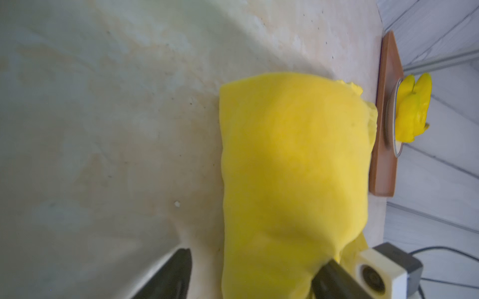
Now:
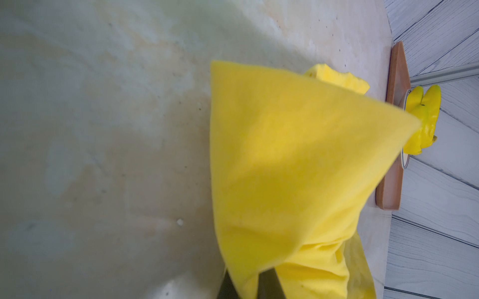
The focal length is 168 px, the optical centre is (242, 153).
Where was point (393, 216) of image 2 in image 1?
[388, 203]
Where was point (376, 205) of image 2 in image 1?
[369, 192]
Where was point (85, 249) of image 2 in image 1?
[96, 224]
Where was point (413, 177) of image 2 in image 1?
[407, 164]
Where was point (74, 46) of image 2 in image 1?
[78, 53]
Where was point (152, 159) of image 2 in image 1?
[150, 149]
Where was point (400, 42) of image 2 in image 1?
[390, 32]
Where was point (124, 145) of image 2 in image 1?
[125, 137]
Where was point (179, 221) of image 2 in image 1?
[177, 203]
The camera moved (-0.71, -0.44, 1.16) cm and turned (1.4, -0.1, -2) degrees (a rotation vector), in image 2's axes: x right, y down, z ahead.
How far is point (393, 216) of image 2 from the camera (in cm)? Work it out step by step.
In image 1: (388, 203)
Lens distortion: small
With the camera's turn undone = (388, 203) rotated by (-1.4, 0.1, 2) degrees = (388, 213)
Parallax in x = 388 - 393 = -5 px, too small to triangulate
Depth ≈ 55.1 cm
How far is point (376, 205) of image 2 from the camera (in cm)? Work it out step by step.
In image 1: (369, 192)
Lens distortion: small
With the camera's turn undone = (369, 192) rotated by (-1.4, 0.1, 2) degrees = (369, 201)
Parallax in x = 369 - 376 = -7 px, too small to triangulate
Depth ≈ 38.8 cm
